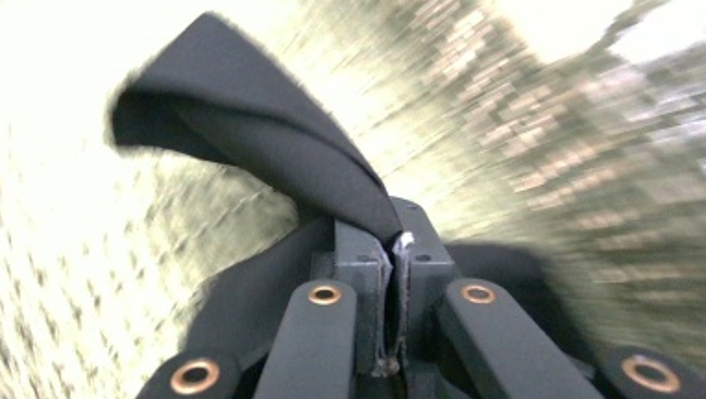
Prompt: Could you work out the distance between the spot at x=98, y=386 and the spot at x=91, y=157 in centimetres?
Response: 10.8

Prompt: distance camera the spot at x=91, y=157
(in centimetres)
Response: 19.6

Prompt: Need depth of the spot at x=130, y=48 from the camera. (in centimetres)
Response: 21.9

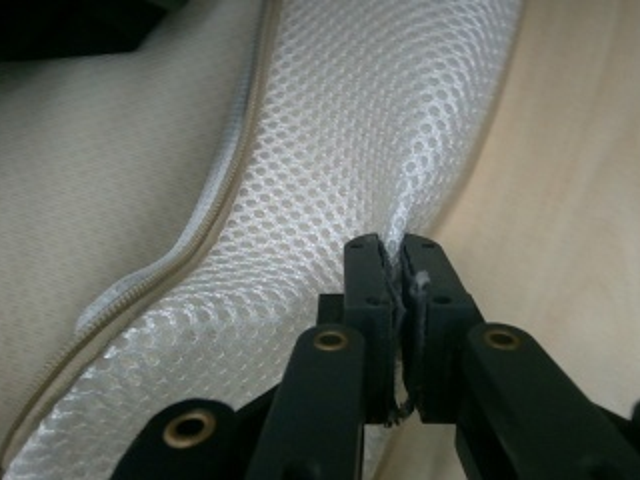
Prompt: Could you work out the distance between the spot at x=383, y=193 and the spot at x=117, y=375 in centimetres?
Response: 7.3

Prompt: distance camera the spot at x=117, y=375
(in centimetres)
Response: 9.8

Prompt: Need depth of the spot at x=469, y=209 from the camera. (in centimetres)
Response: 10.9

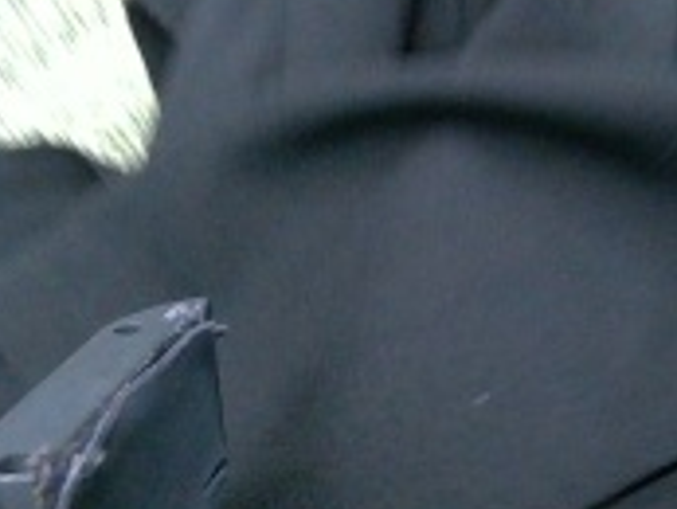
Prompt: Could you work out the distance between the spot at x=17, y=52 and the spot at x=385, y=475 in centimetres?
Response: 18.9

Prompt: distance camera the spot at x=158, y=471
(in centimetres)
Response: 8.6

Prompt: Need depth of the spot at x=76, y=48 from the camera. (in centimetres)
Response: 28.0

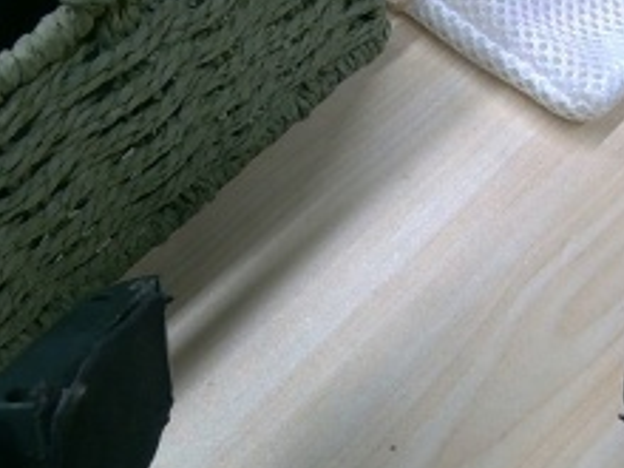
Prompt: Could you work out the distance between the spot at x=160, y=24 and the spot at x=580, y=358 in centimetres?
Response: 12.5

Prompt: distance camera the spot at x=415, y=248
(in centimetres)
Response: 16.6

Prompt: Need depth of the spot at x=160, y=24 from the camera. (in centimetres)
Response: 13.2

